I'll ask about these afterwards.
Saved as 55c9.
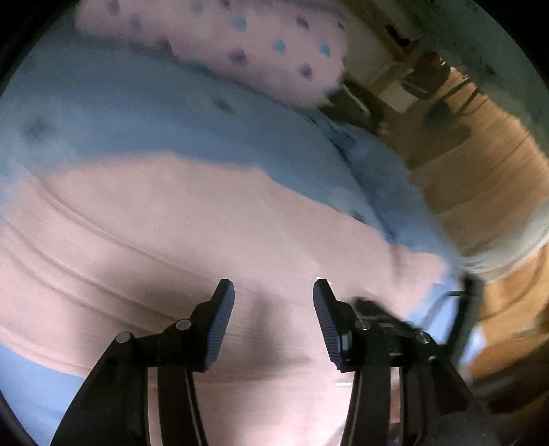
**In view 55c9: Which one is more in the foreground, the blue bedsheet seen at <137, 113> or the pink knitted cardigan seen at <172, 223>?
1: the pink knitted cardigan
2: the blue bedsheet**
1

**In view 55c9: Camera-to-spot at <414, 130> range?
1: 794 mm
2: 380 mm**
1

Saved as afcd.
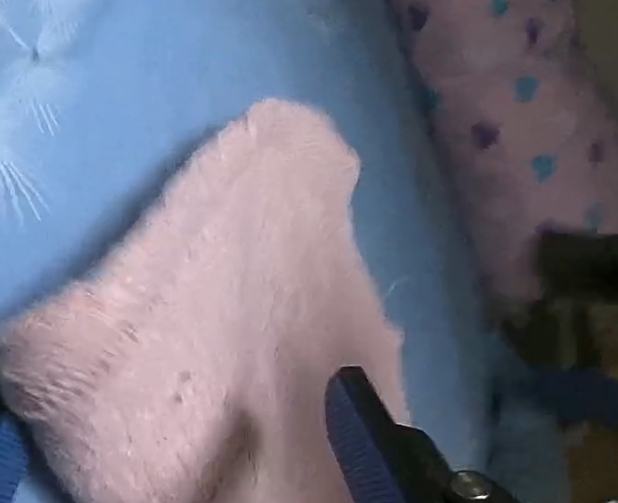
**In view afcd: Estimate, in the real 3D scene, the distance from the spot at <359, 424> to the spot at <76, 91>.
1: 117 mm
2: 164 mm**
1

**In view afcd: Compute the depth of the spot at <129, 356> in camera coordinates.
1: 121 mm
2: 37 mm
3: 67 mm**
1

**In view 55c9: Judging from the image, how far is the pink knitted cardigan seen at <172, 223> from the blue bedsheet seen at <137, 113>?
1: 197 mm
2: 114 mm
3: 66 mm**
1

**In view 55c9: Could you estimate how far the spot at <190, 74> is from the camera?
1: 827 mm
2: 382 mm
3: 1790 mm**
2

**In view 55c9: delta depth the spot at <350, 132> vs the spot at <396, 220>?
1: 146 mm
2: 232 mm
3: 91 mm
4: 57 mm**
1

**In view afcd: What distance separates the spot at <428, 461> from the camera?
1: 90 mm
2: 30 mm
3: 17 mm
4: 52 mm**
1

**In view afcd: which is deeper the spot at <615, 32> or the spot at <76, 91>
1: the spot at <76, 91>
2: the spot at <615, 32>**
2

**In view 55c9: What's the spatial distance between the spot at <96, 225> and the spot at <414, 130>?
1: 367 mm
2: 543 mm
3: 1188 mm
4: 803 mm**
3

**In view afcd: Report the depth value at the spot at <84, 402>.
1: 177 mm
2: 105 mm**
2

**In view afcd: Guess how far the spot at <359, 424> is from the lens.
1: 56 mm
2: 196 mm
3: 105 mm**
3

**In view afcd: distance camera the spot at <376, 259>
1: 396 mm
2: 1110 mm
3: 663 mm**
1

